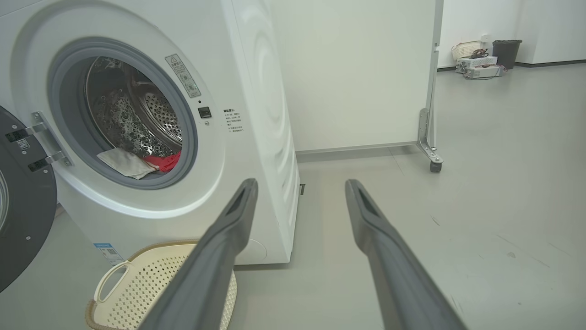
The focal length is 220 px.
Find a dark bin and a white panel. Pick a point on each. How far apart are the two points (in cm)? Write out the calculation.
Dark bin: at (507, 52), depth ≈ 222.2 cm
White panel: at (356, 68), depth ≈ 89.1 cm
Difference across the image ≈ 221.5 cm
Depth difference = 222.2 - 89.1 = 133.1 cm
Straight-line distance = √(difference across the image² + depth difference²) = √(221.5² + 133.1²) = 258.4 cm
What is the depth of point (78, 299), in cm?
64.8
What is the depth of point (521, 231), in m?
0.600
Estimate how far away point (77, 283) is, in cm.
69.6
